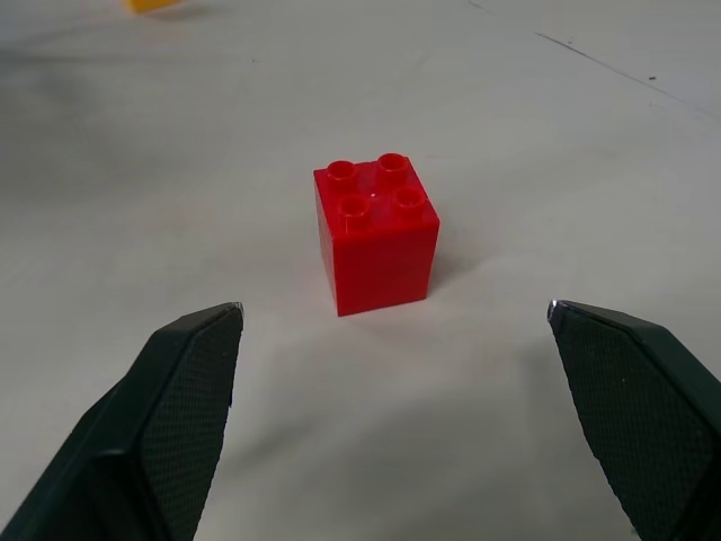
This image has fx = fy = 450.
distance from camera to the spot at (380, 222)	121 mm
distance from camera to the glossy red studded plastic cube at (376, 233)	119 mm
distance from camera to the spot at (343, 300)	137 mm
